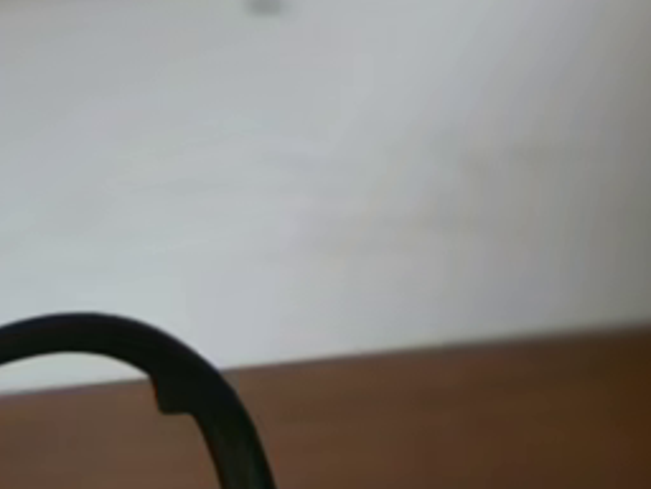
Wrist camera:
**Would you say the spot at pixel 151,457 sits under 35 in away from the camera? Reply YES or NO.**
YES.

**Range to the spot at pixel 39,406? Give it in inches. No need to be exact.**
~30 in.

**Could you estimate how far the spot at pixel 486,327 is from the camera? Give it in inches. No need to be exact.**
~31 in.

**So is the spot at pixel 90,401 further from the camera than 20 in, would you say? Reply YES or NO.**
YES.

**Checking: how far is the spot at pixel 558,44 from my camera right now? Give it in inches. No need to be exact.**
~25 in.

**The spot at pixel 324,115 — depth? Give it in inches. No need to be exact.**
~26 in.

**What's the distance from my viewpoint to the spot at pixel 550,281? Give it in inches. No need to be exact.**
~30 in.

